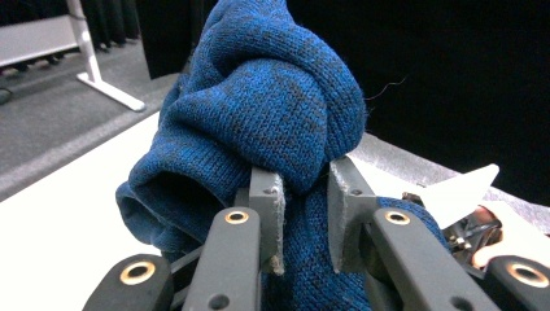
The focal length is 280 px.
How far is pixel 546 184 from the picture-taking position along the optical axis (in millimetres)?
1005

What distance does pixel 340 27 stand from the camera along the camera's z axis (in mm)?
1020

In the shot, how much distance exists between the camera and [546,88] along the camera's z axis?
2.746 feet

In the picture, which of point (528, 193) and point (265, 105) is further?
point (528, 193)

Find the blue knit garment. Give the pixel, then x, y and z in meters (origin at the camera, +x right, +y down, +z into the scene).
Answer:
[273, 110], at (0.000, -0.013, 0.086)

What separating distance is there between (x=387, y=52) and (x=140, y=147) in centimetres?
88.5

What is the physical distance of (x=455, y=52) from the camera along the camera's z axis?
0.890 metres

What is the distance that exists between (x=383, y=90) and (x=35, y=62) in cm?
209.7

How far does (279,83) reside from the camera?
0.284ft

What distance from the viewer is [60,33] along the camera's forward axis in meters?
1.515

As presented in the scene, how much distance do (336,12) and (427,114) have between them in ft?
1.661

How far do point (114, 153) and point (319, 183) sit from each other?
0.438 m

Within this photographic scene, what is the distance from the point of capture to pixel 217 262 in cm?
5.6

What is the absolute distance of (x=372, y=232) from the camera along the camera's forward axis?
0.071 meters

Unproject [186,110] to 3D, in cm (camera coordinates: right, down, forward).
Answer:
(-2.9, -1.5, 9.2)

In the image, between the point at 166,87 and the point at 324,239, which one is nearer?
the point at 324,239

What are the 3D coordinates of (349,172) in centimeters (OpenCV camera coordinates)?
(2.4, 0.6, 8.9)

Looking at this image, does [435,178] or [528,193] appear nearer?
[528,193]
